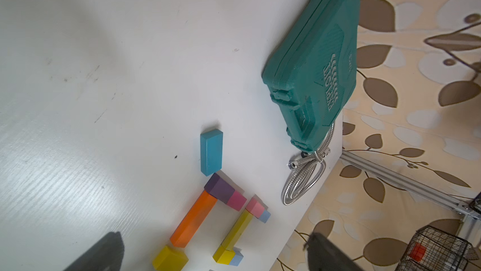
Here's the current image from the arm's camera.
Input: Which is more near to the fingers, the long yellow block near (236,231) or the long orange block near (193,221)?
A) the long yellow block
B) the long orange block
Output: B
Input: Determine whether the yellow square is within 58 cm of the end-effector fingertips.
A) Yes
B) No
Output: A
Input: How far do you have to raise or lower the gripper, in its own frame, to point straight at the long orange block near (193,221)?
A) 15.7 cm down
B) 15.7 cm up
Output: A
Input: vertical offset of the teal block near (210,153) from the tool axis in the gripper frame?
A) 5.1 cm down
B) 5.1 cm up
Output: A
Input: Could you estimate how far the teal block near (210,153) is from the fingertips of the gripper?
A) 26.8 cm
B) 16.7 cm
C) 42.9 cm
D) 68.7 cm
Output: B
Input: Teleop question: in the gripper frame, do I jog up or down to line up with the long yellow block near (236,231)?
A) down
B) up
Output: A
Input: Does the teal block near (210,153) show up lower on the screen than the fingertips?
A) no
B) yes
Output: A
